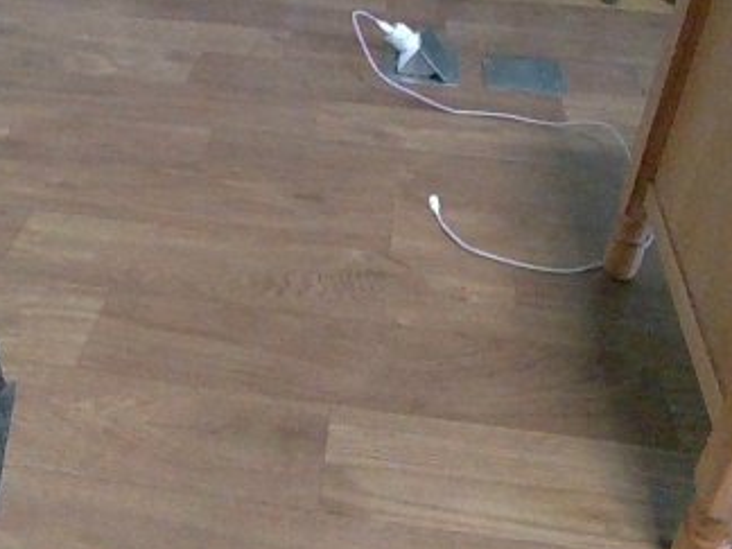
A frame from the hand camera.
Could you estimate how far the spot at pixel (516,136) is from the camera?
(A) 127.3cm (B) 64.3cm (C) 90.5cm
A

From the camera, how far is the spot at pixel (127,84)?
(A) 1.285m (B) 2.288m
A

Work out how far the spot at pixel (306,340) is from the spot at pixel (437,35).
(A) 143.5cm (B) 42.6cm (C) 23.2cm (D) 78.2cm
D

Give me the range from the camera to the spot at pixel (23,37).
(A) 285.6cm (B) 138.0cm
B

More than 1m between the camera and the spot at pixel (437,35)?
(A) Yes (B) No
A

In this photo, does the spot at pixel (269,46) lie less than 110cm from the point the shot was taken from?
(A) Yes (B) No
B

